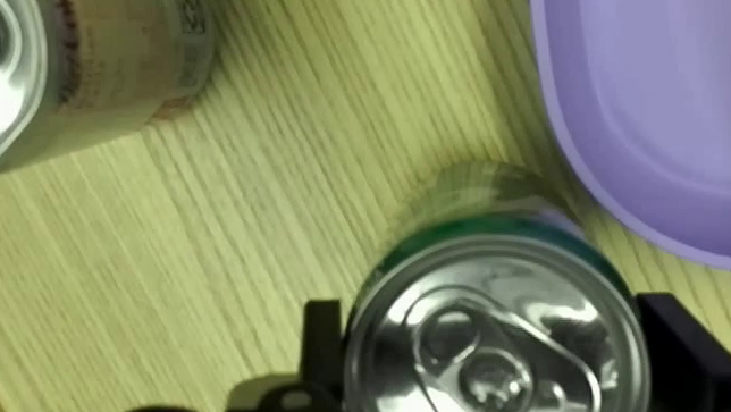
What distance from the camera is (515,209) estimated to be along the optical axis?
0.171 m

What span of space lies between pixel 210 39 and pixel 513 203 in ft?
0.376

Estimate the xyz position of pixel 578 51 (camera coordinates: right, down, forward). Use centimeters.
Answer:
(6.0, -4.3, 24.2)

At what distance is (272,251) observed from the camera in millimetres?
273

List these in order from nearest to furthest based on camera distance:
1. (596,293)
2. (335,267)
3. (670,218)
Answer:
(596,293) < (670,218) < (335,267)

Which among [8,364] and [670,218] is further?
[8,364]

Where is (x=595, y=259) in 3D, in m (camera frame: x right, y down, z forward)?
(0.042, 0.010, 0.153)

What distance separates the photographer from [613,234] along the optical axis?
0.847 feet

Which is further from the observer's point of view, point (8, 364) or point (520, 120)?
point (8, 364)

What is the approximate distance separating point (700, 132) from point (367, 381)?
0.144 meters

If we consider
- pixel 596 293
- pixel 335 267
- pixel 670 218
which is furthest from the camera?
pixel 335 267

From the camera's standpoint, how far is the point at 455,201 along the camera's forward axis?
189 millimetres

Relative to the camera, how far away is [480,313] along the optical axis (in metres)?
0.152

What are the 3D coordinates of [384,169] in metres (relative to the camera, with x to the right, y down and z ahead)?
(0.006, -0.011, 0.263)

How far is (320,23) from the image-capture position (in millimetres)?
257

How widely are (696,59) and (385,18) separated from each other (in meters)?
0.090

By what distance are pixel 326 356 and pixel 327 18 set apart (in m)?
0.144

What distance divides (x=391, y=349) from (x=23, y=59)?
0.089 metres

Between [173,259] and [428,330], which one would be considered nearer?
[428,330]

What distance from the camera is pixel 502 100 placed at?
254mm

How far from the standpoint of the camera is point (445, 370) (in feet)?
0.508

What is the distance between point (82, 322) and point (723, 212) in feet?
0.695

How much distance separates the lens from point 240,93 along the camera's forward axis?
264mm
